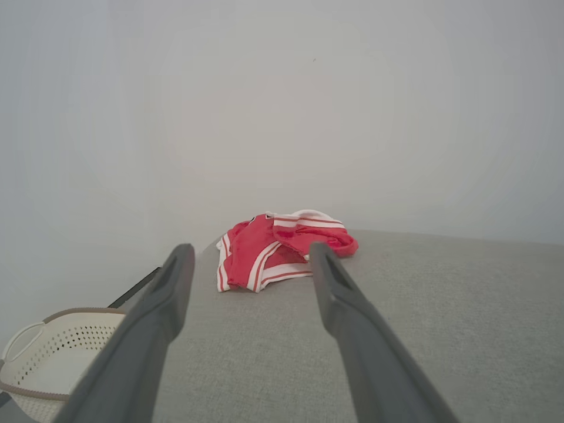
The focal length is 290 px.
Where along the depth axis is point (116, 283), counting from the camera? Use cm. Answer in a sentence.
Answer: Point (116, 283) lies at roughly 96.3 cm from the camera.
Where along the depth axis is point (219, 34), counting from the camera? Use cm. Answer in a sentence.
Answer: Point (219, 34) lies at roughly 71.0 cm from the camera.
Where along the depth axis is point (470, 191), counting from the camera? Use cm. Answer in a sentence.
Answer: Point (470, 191) lies at roughly 72.1 cm from the camera.
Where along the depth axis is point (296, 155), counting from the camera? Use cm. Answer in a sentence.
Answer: Point (296, 155) lies at roughly 78.9 cm from the camera.
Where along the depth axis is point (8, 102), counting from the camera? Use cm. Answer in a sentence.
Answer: Point (8, 102) lies at roughly 57.1 cm from the camera.
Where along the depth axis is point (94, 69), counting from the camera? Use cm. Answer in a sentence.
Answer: Point (94, 69) lies at roughly 77.8 cm from the camera.
